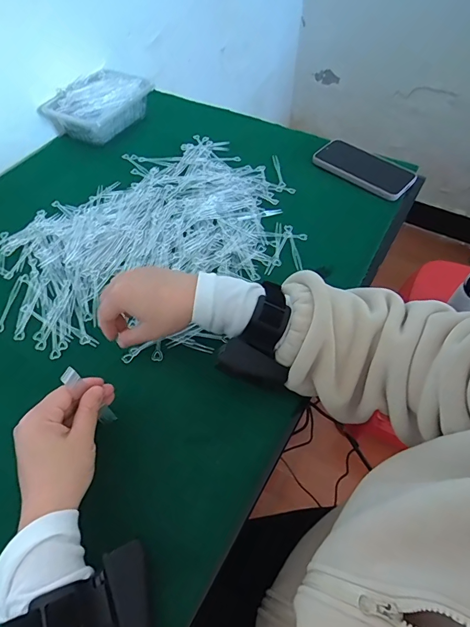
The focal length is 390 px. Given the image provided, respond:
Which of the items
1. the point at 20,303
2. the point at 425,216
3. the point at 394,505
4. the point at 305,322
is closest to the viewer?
the point at 394,505

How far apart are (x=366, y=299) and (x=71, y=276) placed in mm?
367

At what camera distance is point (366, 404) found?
0.376m

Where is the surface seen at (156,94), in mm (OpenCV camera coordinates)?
(-156, -434, 764)

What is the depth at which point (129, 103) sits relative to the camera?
0.671 metres

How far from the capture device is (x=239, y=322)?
0.374m

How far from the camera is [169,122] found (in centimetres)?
71.3

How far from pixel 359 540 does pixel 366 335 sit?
17.2 centimetres

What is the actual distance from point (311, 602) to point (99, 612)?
0.153 m

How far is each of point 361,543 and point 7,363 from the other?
412 millimetres

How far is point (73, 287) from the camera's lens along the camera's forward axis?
496 mm

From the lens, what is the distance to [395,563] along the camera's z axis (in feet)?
0.812

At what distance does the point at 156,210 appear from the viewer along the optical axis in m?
0.575

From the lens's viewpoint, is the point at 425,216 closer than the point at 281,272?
No

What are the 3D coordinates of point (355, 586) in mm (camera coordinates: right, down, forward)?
(80, 181, 256)

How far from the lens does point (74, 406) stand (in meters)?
0.356

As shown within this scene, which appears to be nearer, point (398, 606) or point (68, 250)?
point (398, 606)

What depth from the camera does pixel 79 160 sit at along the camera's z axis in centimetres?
67.3

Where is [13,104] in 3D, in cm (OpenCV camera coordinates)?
(-36.9, -34.9, 64.4)

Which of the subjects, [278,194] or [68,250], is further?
[278,194]

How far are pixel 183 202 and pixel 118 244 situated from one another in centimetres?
12.2

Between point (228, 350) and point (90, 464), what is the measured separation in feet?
0.506

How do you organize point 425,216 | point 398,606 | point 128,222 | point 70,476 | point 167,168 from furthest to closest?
point 425,216 → point 167,168 → point 128,222 → point 70,476 → point 398,606
